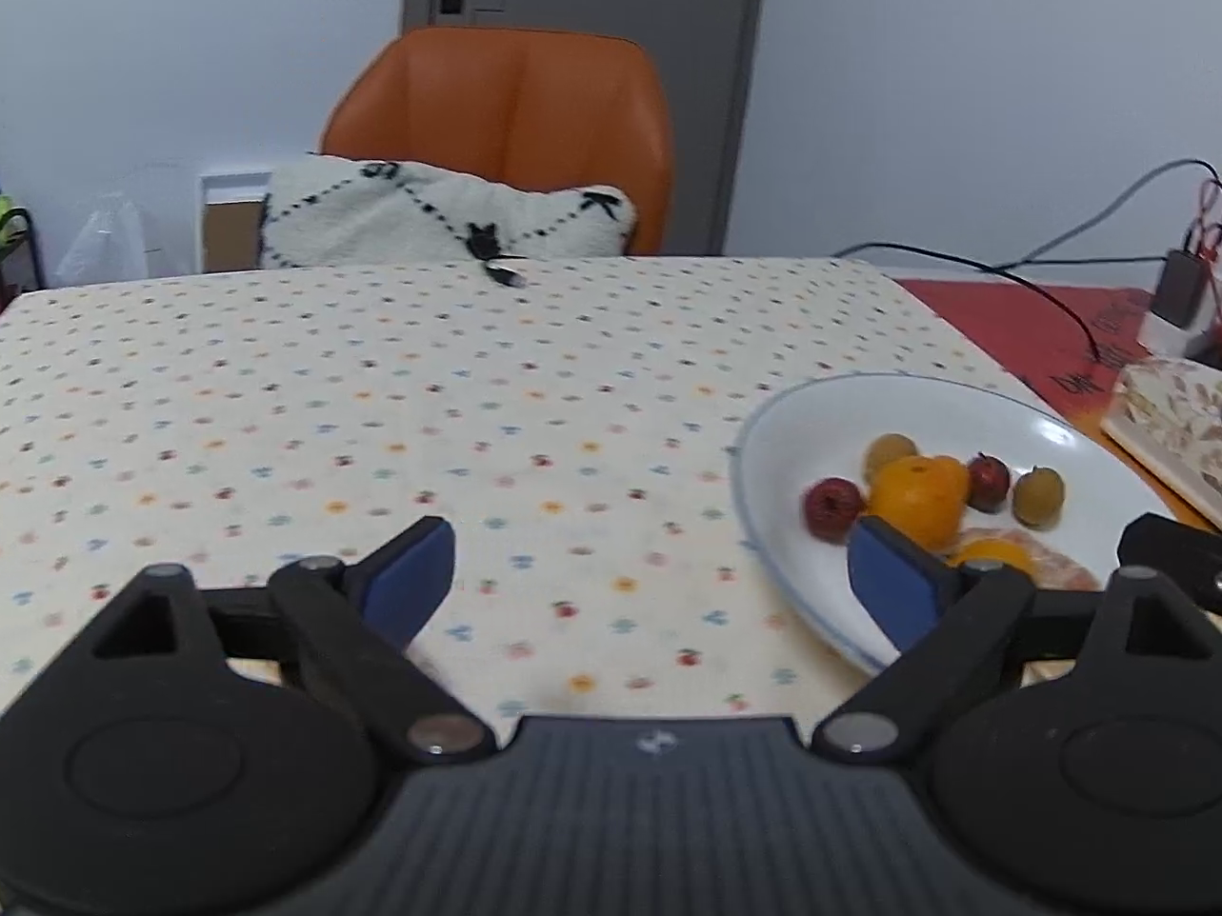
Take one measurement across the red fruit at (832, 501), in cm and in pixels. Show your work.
True size ~ 2.5 cm
Endpoints: (812, 536), (846, 480)
Size in pixels = sqrt((846 - 812)**2 + (536 - 480)**2) = 66 px
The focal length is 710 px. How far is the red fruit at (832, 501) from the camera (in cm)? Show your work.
Depth = focal length * true size / size in pixels = 710 * 2.5 / 66 = 26.9 cm
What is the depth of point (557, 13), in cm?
150.1
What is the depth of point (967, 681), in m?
0.069
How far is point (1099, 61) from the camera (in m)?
0.783
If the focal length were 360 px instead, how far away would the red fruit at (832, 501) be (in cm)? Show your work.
Depth = focal length * true size / size in pixels = 360 * 2.5 / 66 = 13.6 cm
